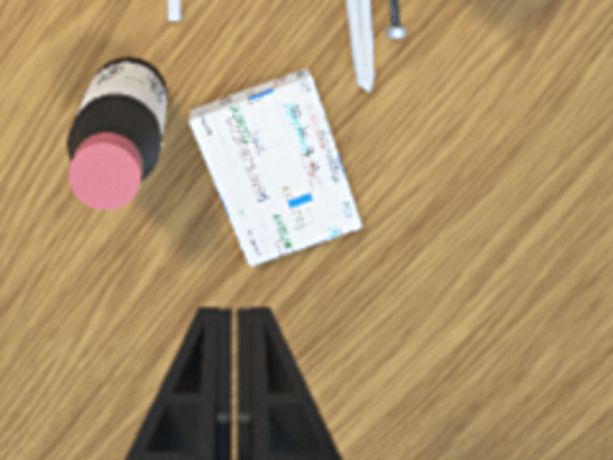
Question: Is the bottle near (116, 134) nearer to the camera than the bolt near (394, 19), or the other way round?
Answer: The bottle

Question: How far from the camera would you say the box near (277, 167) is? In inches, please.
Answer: 16.9 inches

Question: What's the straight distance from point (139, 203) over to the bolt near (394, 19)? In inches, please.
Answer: 7.2 inches

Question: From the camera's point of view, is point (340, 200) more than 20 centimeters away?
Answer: Yes

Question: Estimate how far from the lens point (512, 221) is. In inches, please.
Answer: 19.3 inches

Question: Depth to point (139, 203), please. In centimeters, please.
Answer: 45.2 centimeters

